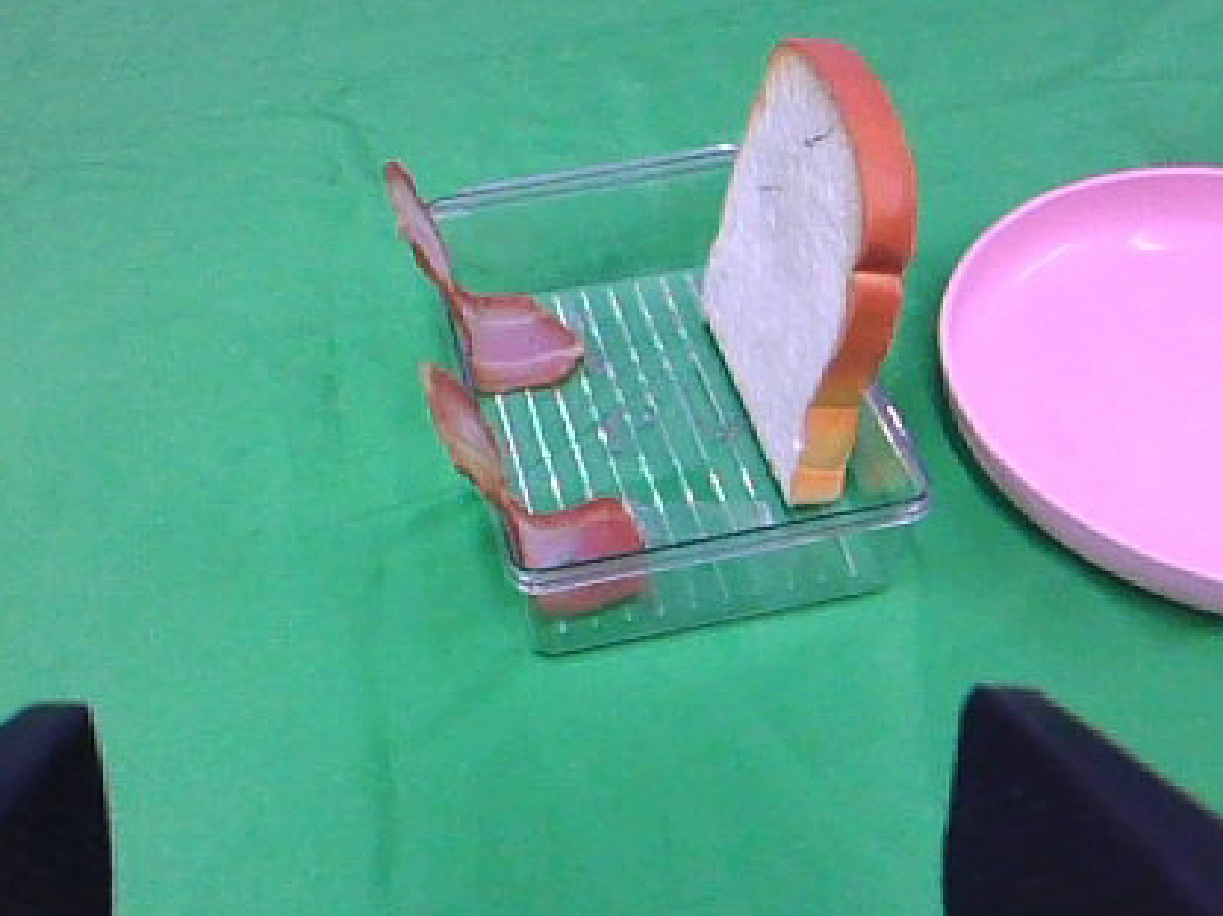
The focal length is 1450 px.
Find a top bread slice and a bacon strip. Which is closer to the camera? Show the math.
Top bread slice: pixel (811, 251), depth: about 45.7 cm
Bacon strip: pixel (517, 346), depth: about 55.5 cm
Comparison: 45.7 < 55.5
Answer: top bread slice
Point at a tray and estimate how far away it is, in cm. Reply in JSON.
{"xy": [608, 242], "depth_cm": 57.8}
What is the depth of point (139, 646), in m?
0.47
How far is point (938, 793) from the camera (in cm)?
42.5
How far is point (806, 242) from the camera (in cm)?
46.2
